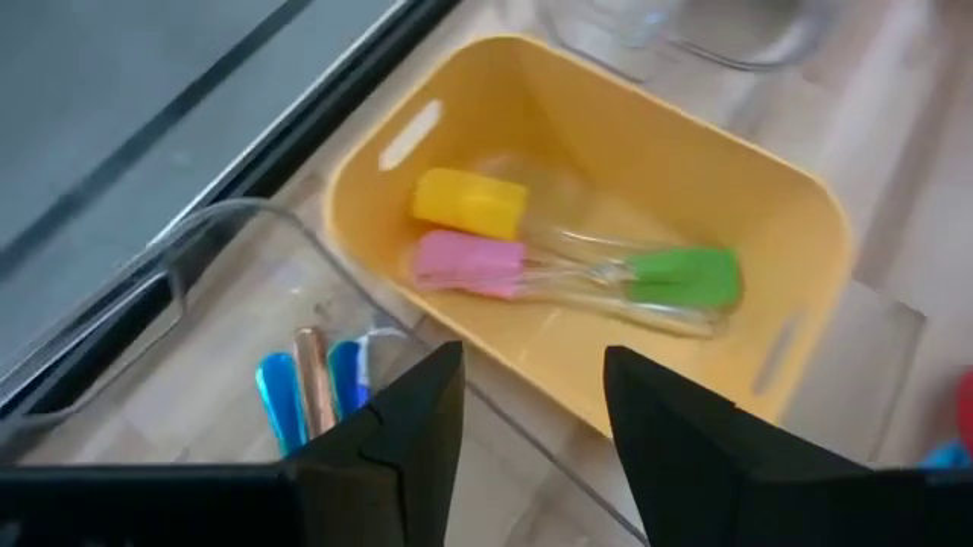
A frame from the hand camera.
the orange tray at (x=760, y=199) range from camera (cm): 23.4
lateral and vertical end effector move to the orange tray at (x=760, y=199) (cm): right 11.8; up 1.1
